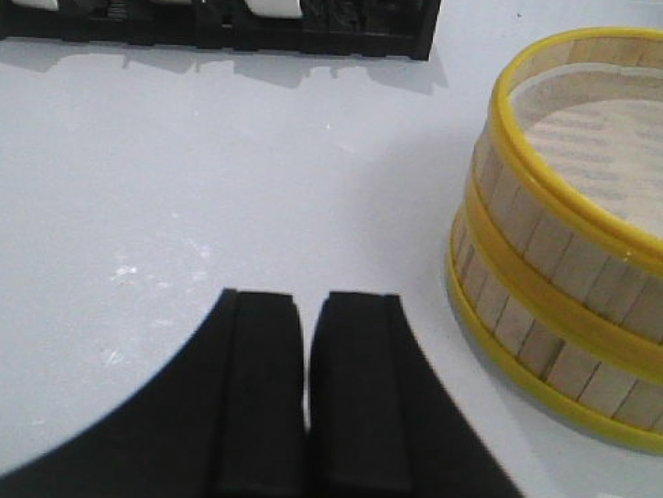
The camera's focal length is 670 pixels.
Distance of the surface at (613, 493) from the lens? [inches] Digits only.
13.7
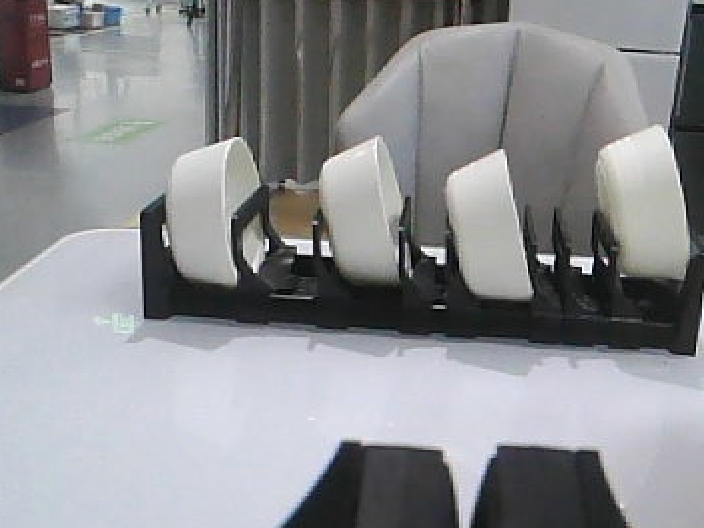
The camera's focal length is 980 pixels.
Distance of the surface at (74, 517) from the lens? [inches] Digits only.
19.1
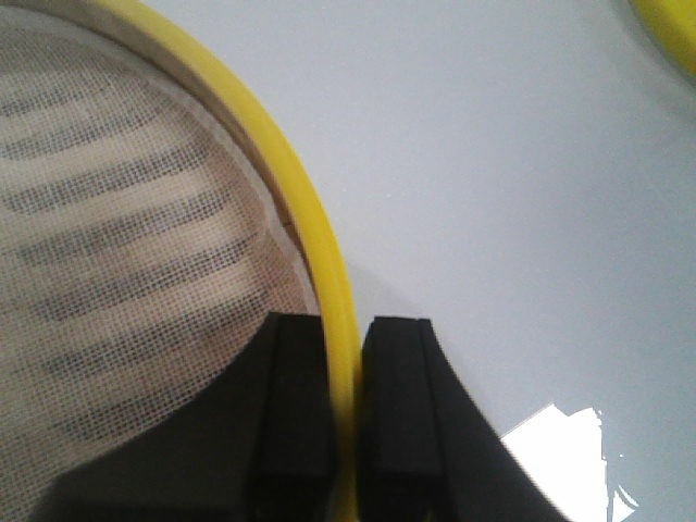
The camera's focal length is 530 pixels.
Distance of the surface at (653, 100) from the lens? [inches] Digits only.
10.1
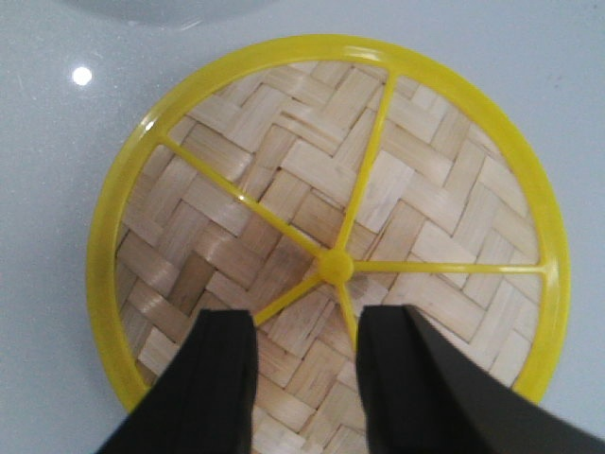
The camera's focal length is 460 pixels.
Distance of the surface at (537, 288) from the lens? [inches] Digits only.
8.4
